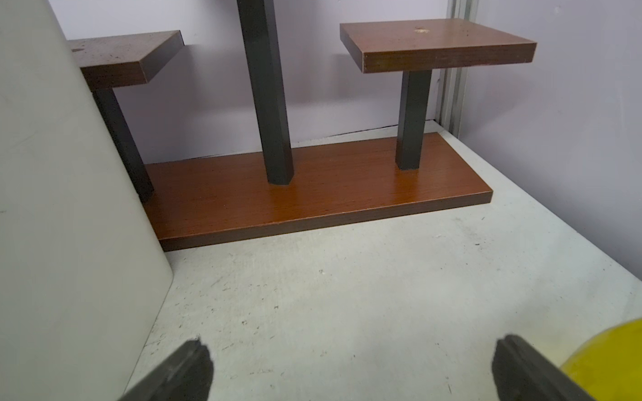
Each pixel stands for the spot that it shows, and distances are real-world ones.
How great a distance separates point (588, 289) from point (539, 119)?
187mm

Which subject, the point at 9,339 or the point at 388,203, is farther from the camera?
the point at 388,203

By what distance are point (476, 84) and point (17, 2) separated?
0.469 m

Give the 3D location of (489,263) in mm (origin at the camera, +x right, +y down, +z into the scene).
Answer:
(156, 54, 271)

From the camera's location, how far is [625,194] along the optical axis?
0.845 ft

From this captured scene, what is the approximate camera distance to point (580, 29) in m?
0.266

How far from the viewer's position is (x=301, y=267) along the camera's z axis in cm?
28.9

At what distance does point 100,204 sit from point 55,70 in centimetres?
7.5

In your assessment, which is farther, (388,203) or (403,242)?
(388,203)

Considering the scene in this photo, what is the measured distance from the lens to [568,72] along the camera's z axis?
28.6 centimetres

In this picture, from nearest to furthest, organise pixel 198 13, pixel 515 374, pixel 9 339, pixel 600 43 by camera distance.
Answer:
pixel 515 374 < pixel 9 339 < pixel 600 43 < pixel 198 13

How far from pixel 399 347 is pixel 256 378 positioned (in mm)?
101

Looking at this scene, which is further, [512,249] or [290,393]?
[512,249]

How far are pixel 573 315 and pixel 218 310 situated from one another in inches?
11.06

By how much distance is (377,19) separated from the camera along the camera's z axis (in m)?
0.398

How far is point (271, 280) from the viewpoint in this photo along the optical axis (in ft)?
0.917

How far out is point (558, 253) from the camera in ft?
0.896

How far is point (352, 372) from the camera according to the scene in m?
0.213

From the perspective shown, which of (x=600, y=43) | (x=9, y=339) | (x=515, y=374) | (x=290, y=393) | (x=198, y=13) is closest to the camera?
(x=515, y=374)

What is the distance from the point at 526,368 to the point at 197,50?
0.422m

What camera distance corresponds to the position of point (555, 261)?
0.266 meters

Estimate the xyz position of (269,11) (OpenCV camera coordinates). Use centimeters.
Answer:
(-4.4, -15.5, 26.3)

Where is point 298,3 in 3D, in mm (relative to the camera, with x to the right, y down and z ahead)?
(-26, -231, 374)
